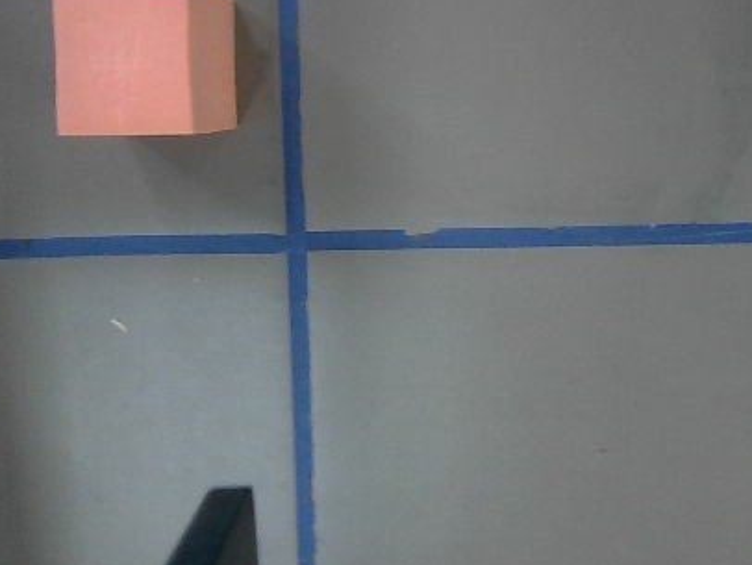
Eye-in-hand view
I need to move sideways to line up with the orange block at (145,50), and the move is 139 mm left.
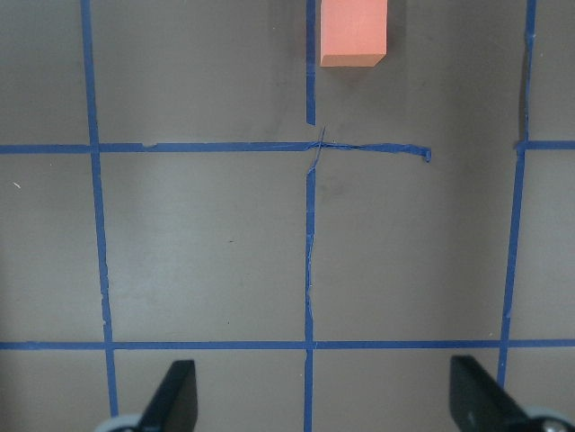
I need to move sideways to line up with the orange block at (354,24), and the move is 48 mm right.
